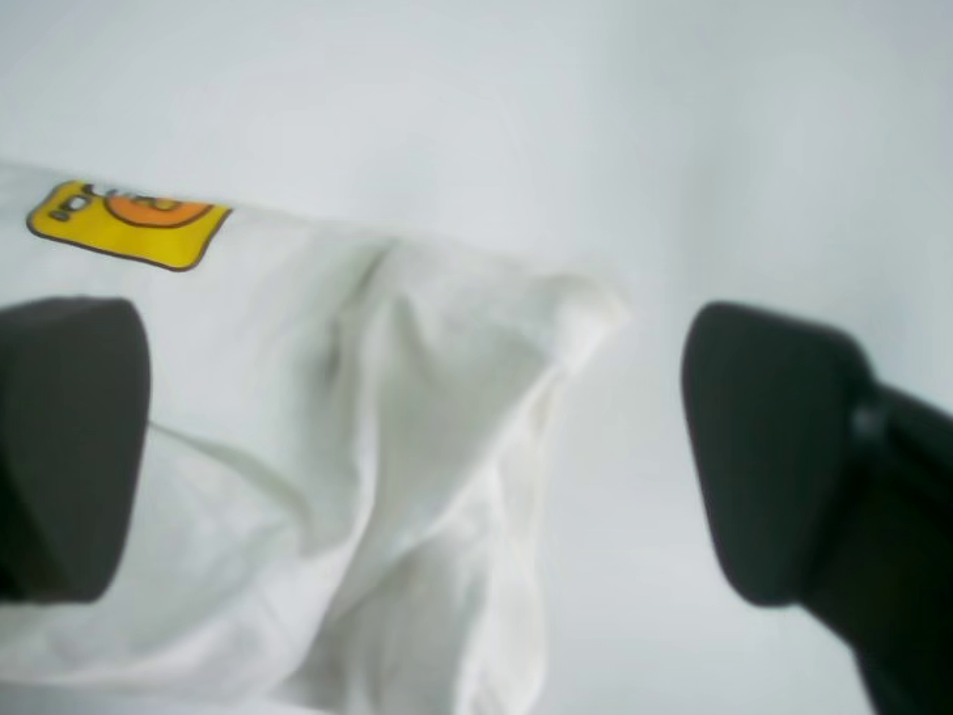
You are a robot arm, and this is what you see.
the yellow label located at (x=130, y=224) len: 7.9 centimetres
camera range to the yellow label located at (x=130, y=224): 29.9 centimetres
